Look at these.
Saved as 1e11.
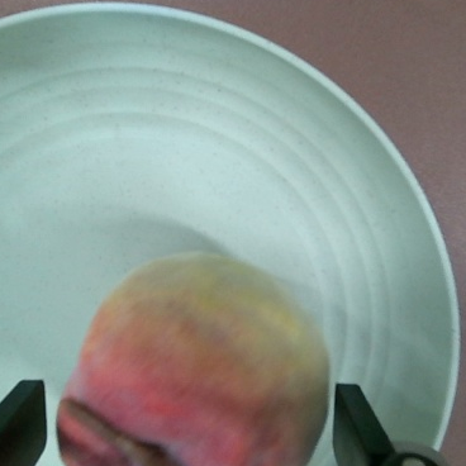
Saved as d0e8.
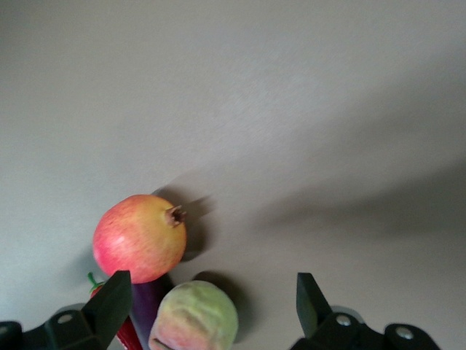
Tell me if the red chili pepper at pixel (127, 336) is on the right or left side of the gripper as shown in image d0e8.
left
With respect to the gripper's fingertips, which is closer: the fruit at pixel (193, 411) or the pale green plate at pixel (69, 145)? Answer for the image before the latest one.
the fruit
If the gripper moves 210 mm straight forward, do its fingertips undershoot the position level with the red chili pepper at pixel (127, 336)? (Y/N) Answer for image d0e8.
N
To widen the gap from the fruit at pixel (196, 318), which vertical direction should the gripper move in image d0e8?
up
